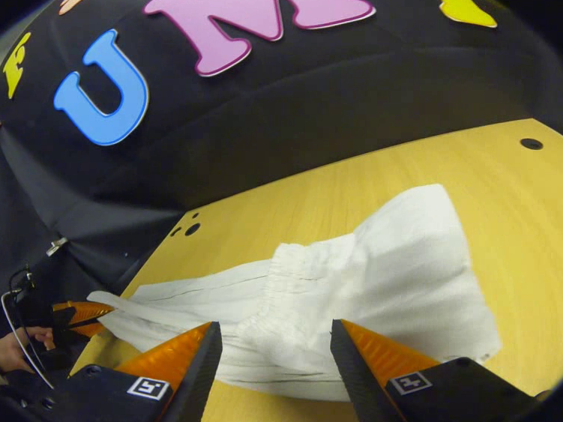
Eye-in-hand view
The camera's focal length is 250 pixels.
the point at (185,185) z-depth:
69.5 cm.
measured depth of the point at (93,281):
74.6 cm.
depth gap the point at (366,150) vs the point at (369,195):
13.5 cm.
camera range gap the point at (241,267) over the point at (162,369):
32.0 cm.
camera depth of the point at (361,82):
41.3 cm.
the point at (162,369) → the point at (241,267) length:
32.1 cm.
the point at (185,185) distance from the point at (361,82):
58.1 cm.
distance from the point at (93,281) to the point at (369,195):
107.5 cm.
